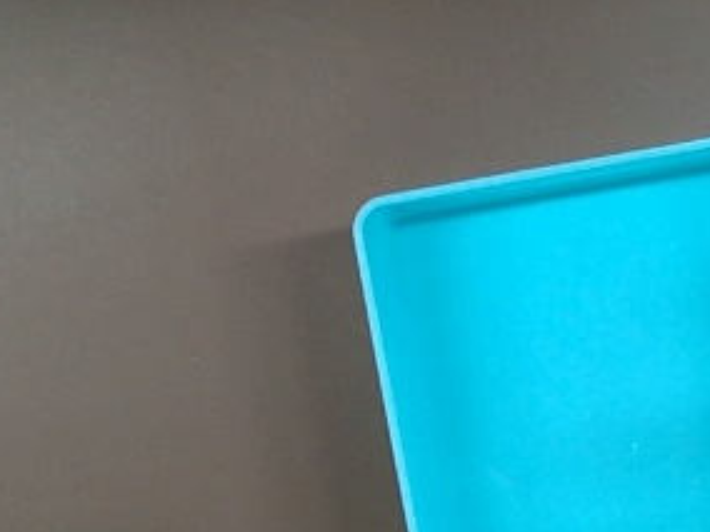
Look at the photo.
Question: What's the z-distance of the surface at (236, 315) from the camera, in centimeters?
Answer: around 53.4cm

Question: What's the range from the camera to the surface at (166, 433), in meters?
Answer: around 0.541m

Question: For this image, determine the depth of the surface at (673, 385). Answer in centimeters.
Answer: around 51.4cm

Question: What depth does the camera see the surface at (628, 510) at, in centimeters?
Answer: around 52.0cm

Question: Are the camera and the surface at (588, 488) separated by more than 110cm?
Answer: no

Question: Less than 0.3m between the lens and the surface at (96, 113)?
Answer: no

